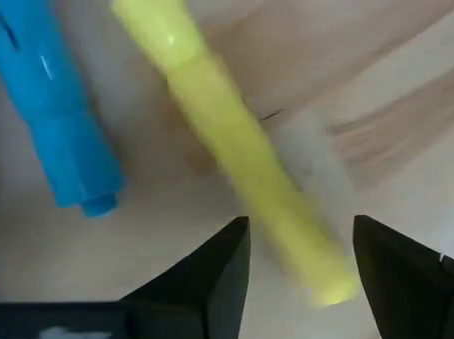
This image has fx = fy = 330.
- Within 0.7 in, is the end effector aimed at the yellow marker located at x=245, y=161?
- No.
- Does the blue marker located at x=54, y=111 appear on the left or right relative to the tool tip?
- Left.
